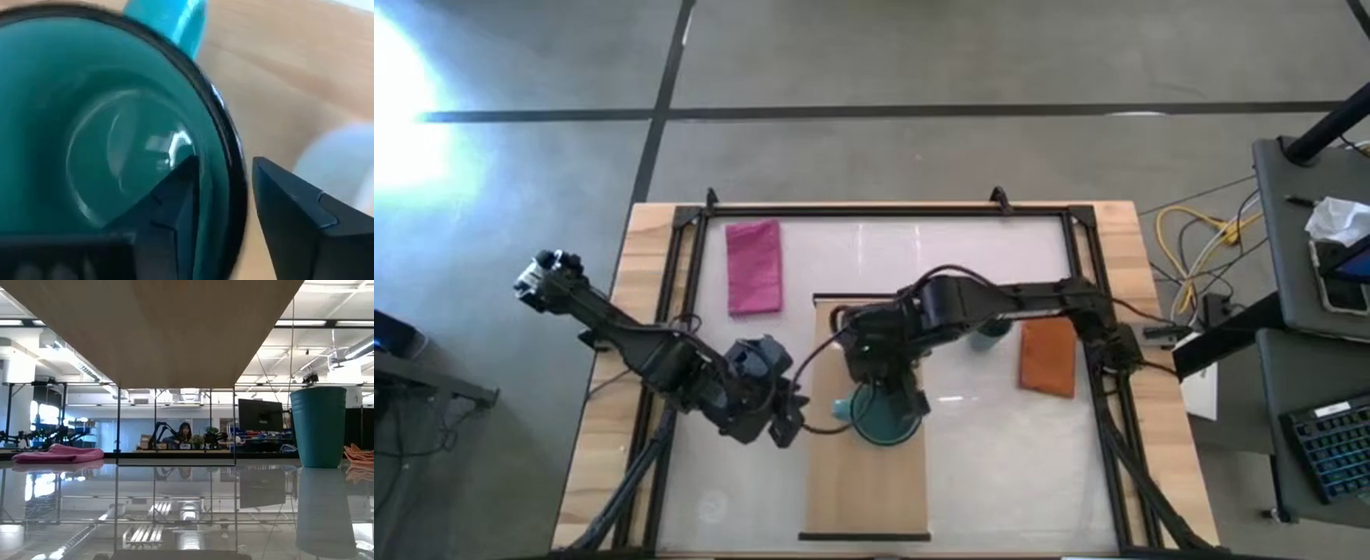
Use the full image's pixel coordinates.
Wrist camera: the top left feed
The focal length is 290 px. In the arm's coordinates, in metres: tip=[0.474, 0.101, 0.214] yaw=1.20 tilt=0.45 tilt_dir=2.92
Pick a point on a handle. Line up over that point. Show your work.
Handle: at (167, 4)
Where the gripper would land: (234, 170)
Gap right in the image ≈ -0.026 m
Gap up in the image ≈ 0.064 m
Image right, in the arm's axes = (cos(yaw), sin(yaw)) = (cos(1.20), sin(1.20)) = (0.362, 0.932)
Image up, in the arm's axes = (-sin(yaw), cos(yaw)) = (-0.932, 0.362)
Move = gap right · image right + gap up · image up = -0.026 · (0.362, 0.932) + 0.064 · (-0.932, 0.362) = (-0.069, -0.001) m
Target = tip + move = (0.474, 0.101) + (-0.069, -0.001) = (0.405, 0.100) m
Length of the move = √((-0.069)² + (-0.001)²) = 0.069 m
Already lined up (within 0.02 m)? 0.069 ≥ 0.02, so no
